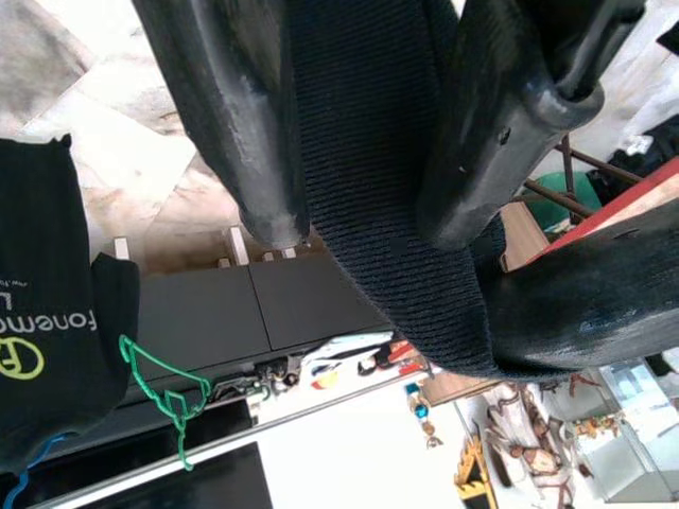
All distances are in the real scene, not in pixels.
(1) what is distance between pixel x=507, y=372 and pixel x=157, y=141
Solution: Approximately 1124 mm.
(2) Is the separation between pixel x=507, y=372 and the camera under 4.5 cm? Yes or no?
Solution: No.
